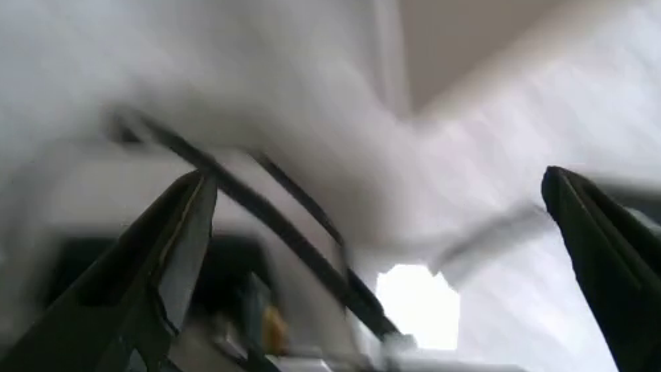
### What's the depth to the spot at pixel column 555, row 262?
about 73.8cm

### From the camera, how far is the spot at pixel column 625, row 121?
about 72.6cm

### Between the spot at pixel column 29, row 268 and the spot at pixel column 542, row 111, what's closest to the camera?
the spot at pixel column 29, row 268

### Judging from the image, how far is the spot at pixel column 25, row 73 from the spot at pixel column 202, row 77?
about 30.0cm

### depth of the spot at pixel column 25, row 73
about 75.8cm

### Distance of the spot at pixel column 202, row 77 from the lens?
about 74.8cm

